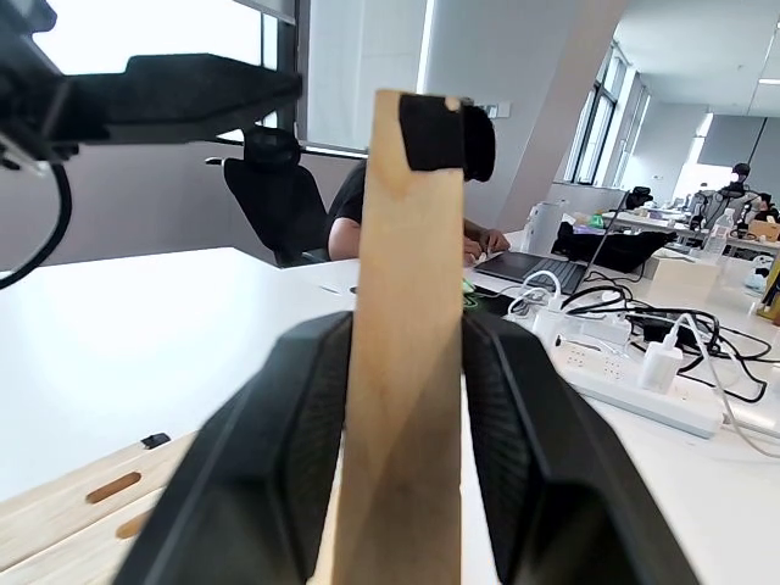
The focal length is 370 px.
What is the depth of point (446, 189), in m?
0.100
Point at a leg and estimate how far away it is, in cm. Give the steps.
Pixel: (410, 367)
Edges: (353, 336), (460, 338)
Size in the image = sqrt((460 - 353)**2 + (338 - 336)**2) = 107 px
True size ~ 2.6 cm
Depth = focal length * true size / size in the image = 370 * 2.6 / 107 = 9.0 cm
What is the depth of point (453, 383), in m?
0.088
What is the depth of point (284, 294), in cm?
62.6
